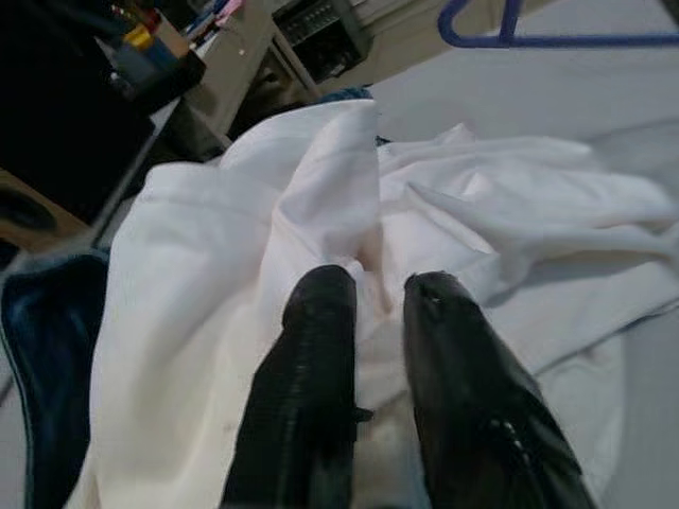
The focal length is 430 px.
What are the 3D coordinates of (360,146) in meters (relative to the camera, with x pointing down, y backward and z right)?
(-0.039, -0.150, 0.007)

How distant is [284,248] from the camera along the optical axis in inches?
4.93

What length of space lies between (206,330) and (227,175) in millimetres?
62

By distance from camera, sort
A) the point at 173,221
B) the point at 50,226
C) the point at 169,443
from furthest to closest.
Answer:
the point at 50,226, the point at 173,221, the point at 169,443

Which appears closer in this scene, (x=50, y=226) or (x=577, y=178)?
(x=577, y=178)

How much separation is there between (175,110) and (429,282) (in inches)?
37.69

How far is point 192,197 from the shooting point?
5.84 inches

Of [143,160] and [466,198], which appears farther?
[143,160]

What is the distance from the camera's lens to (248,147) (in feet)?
0.57

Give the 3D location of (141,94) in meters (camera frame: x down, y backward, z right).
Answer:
(-0.354, -0.922, -0.432)

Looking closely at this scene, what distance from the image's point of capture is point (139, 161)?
2.721ft

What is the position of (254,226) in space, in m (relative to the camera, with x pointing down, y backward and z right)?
(-0.010, -0.144, -0.029)

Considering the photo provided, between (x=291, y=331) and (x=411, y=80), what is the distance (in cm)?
43.4

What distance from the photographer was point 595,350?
180 mm

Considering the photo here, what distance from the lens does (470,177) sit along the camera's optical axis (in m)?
0.21

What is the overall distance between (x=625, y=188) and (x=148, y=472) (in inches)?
8.79

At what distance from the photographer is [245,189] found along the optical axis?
154 mm

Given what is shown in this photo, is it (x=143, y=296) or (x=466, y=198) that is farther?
(x=466, y=198)

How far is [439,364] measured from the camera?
0.07 m

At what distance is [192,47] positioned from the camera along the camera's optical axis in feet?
3.56

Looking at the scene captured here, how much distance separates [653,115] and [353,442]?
28.5 centimetres

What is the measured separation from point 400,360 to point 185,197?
95 millimetres

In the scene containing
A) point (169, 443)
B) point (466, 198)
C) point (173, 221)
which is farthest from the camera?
point (466, 198)
